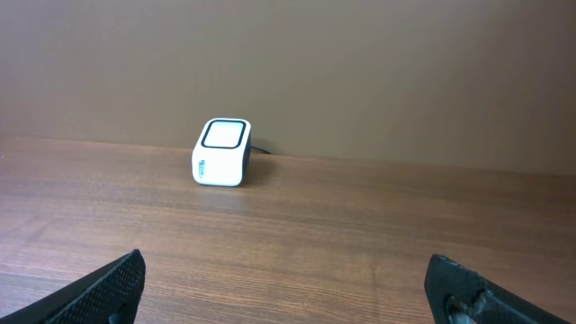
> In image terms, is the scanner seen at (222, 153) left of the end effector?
Yes
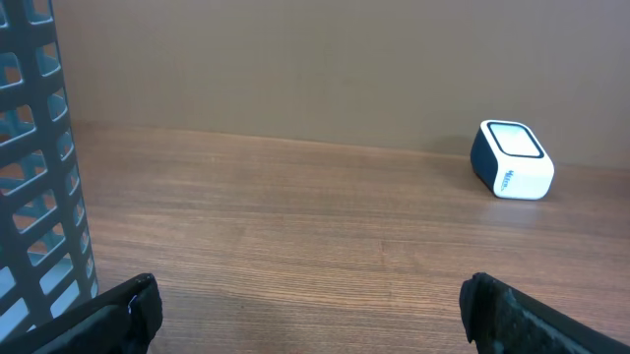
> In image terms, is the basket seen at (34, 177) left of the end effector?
Yes
